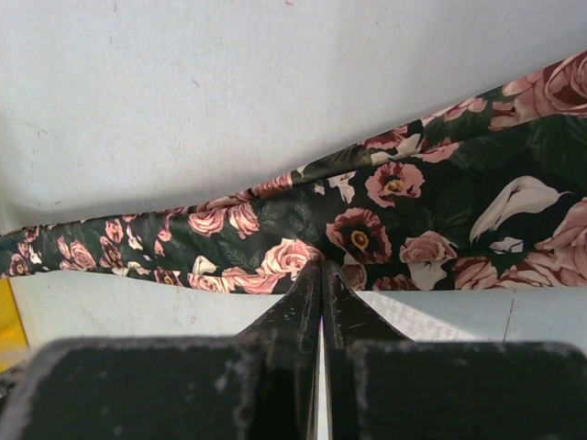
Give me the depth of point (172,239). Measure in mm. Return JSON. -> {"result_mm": 185}
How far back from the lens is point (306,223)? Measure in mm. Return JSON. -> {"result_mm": 137}
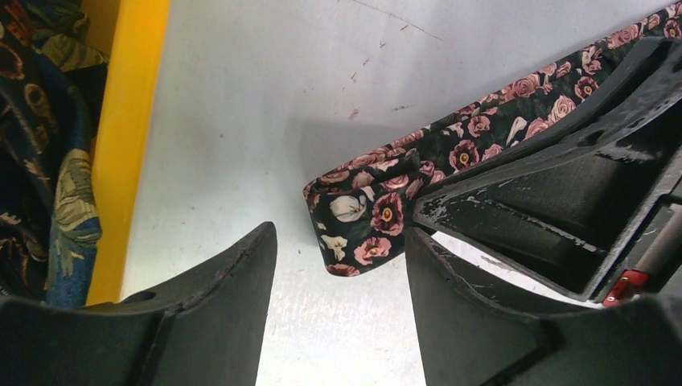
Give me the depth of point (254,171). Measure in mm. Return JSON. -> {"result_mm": 176}
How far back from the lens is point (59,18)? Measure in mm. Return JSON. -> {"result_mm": 118}
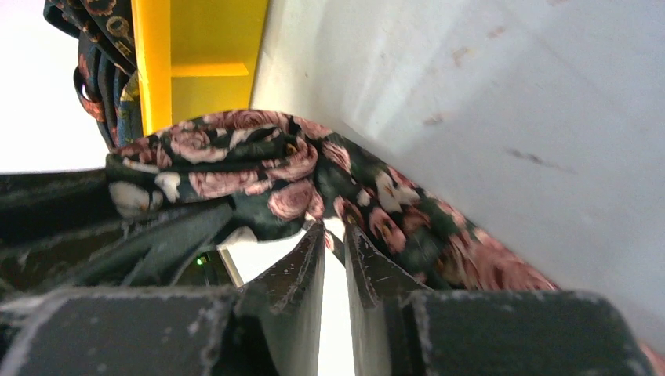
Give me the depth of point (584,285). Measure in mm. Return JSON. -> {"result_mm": 85}
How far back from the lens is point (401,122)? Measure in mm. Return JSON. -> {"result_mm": 120}
